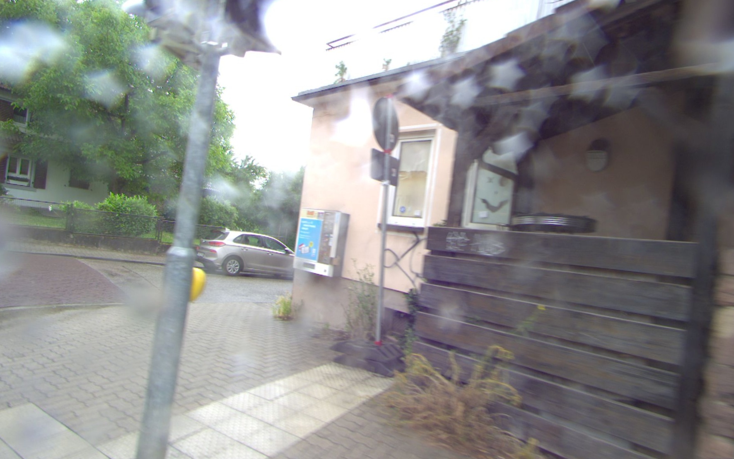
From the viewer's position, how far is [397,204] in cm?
627

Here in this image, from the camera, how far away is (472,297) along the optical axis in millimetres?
3233

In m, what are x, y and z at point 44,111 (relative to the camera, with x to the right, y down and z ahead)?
(-12.88, -4.50, 16.63)

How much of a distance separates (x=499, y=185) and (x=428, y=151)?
4.06 ft

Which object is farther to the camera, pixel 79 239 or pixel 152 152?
pixel 152 152

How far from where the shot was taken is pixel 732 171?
2.30 meters

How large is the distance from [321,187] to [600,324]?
5.39 meters

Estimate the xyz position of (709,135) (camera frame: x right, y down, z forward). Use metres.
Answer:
(2.02, -0.53, 2.40)

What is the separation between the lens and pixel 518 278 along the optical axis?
9.92 feet

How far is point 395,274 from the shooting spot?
5987 millimetres

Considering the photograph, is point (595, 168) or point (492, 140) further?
point (595, 168)

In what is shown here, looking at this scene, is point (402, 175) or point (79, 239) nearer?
point (402, 175)

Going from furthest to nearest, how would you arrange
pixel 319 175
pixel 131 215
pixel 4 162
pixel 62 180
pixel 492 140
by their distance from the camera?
pixel 62 180, pixel 4 162, pixel 131 215, pixel 319 175, pixel 492 140

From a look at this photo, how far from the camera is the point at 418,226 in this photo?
5.93m

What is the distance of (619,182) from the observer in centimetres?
416

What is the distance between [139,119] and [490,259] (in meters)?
24.1

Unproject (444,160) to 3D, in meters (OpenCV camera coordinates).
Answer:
(1.06, -0.91, 5.61)

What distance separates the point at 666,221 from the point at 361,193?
4068mm

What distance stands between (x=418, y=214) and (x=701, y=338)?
3.93 meters

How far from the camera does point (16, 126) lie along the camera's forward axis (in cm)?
2112

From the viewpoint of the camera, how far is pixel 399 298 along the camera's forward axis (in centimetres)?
591

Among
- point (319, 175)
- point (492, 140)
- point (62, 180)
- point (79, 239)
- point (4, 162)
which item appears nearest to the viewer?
point (492, 140)

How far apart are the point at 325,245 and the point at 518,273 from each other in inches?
160
